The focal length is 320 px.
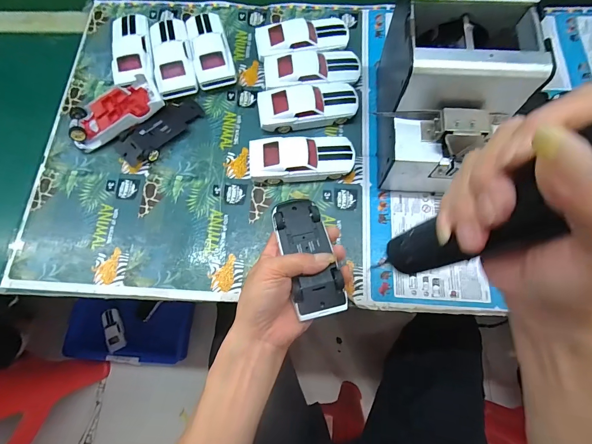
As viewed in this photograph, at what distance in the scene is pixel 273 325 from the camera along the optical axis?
0.974 ft

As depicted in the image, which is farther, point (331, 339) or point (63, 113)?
point (331, 339)

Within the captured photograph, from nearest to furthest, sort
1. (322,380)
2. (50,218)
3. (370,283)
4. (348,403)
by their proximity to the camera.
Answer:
(370,283) < (50,218) < (348,403) < (322,380)

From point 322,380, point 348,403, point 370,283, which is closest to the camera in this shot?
point 370,283

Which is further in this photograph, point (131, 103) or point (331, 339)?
point (331, 339)

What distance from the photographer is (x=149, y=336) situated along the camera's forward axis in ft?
3.45

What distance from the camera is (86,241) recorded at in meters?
0.39

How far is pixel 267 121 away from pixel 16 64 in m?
0.40

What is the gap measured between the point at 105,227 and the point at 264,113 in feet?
0.82

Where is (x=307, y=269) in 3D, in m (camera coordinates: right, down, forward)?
(0.011, 0.046, 0.308)

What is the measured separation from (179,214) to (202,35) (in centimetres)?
25.5

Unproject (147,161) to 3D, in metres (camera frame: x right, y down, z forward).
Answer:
(-0.196, -0.079, 0.420)

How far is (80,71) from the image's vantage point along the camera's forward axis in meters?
0.47

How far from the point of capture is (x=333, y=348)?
3.416 ft

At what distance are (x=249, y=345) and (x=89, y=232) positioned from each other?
0.26 meters

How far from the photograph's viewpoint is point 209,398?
295 mm

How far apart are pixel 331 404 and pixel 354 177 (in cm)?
69.3

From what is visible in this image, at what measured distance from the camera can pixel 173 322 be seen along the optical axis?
1.06m

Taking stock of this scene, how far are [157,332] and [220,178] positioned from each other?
85.0 cm

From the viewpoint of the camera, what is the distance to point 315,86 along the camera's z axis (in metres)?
0.42

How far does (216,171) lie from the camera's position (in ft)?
1.36

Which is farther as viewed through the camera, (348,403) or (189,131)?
(348,403)

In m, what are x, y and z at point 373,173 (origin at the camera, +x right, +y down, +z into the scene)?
(0.100, -0.062, 0.410)
